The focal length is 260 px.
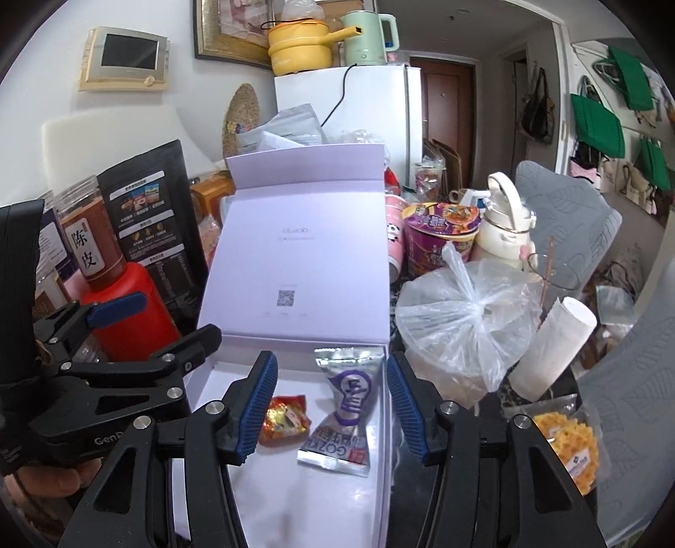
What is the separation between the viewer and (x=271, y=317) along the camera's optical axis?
274 millimetres

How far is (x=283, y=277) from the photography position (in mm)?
291

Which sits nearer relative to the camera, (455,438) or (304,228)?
(455,438)

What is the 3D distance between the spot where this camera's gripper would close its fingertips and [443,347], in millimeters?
118

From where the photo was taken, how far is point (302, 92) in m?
0.704

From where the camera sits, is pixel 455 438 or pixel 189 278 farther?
pixel 189 278

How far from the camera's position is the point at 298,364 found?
0.935 ft

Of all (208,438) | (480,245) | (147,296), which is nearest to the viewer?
(208,438)

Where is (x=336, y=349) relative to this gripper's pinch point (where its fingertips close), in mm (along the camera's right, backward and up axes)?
(3, -115, -22)

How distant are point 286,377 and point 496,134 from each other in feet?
11.119

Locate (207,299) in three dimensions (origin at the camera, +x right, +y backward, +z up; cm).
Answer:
(-15.3, -29.4, -1.5)

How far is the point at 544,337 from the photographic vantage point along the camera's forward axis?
193 millimetres

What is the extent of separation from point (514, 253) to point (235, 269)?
39.2 centimetres

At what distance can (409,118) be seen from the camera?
71.0 centimetres

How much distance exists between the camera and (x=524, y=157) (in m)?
1.856

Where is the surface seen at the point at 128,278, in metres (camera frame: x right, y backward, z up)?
(-0.220, -0.218, 0.011)

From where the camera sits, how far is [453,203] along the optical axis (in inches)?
25.54

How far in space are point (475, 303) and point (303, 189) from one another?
0.859 ft

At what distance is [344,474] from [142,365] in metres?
0.197

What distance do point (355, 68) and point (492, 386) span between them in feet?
3.037

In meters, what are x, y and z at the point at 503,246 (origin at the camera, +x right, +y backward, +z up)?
(0.253, -0.319, 0.061)

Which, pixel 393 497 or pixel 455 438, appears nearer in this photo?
pixel 455 438

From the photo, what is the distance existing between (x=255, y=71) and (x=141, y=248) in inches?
33.32

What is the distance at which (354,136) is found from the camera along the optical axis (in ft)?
1.797

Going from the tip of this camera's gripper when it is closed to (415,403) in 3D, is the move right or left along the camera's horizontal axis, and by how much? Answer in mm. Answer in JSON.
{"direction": "right", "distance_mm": 29}

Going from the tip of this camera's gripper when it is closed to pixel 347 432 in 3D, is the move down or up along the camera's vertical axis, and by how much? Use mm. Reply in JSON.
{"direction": "down", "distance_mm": 87}

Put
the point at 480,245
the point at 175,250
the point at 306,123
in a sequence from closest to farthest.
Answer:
the point at 175,250
the point at 480,245
the point at 306,123
